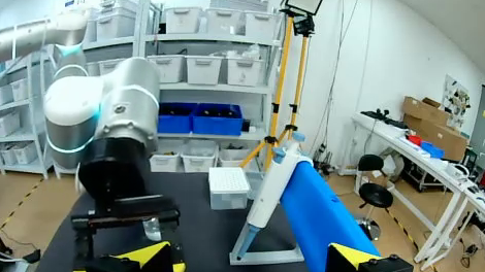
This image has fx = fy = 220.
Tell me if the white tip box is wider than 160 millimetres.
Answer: No.
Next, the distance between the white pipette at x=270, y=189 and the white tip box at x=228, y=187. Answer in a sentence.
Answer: The distance is about 310 millimetres.
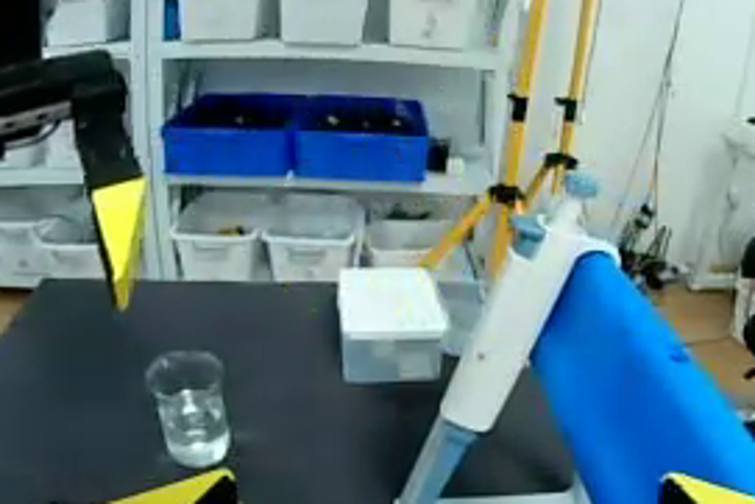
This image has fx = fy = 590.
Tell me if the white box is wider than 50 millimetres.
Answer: Yes.
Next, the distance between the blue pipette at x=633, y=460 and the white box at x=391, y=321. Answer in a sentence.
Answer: The distance is about 405 millimetres.
